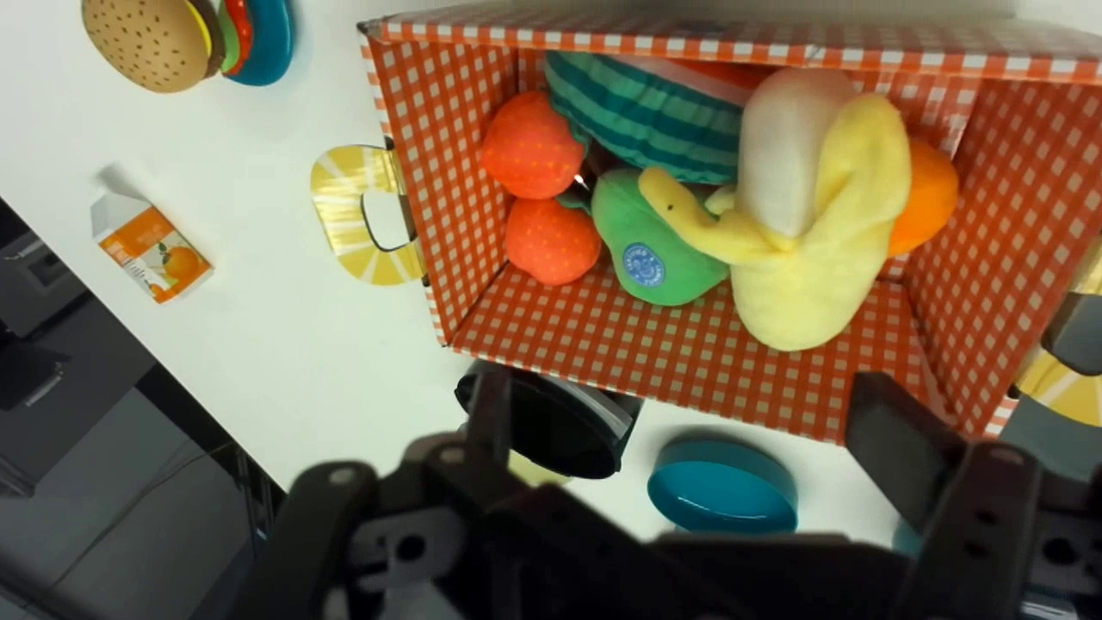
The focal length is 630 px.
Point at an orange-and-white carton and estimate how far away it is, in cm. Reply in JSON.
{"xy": [156, 247], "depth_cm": 53.8}
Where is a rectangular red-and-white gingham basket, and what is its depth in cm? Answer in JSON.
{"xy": [448, 164], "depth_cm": 30.8}
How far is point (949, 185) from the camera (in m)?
0.257
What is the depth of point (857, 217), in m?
0.213
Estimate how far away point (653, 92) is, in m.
0.257
